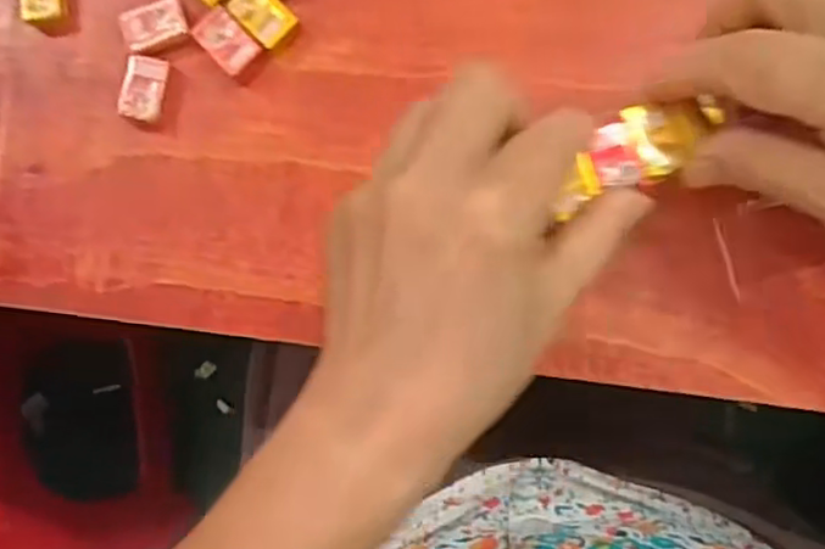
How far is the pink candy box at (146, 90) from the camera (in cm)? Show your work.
Opposite edges: (151, 56), (136, 124)
True span: about 2.8 cm
Span in the image = sqrt((151 - 136)^2 + (124 - 56)^2) = 70 px
Focal length: about 790 px
Distance from the camera = focal length * true span / span in the image = 790 * 2.8 / 70 = 31.6 cm
